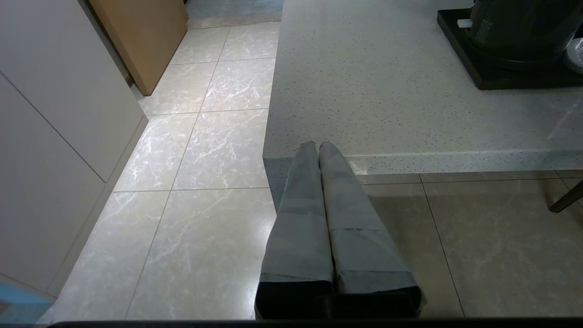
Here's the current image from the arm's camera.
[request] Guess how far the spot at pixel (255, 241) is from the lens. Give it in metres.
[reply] About 1.22 m.
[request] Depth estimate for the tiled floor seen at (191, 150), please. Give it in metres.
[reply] It's 1.60 m away.
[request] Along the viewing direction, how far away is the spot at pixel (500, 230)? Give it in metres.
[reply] Close to 1.21 m.
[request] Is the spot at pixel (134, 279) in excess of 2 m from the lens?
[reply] No
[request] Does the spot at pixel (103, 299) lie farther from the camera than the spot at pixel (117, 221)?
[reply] No
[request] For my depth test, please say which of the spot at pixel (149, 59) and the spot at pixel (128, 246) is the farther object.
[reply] I'd go with the spot at pixel (149, 59).
